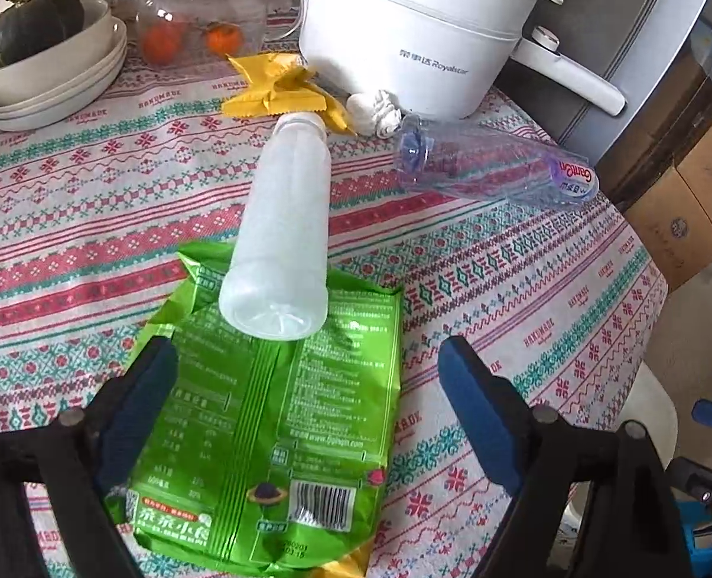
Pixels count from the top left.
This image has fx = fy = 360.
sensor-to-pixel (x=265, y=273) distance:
14.9 centimeters
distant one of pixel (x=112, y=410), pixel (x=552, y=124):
pixel (x=552, y=124)
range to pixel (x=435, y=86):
27.3 centimeters
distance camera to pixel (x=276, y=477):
15.5 centimeters
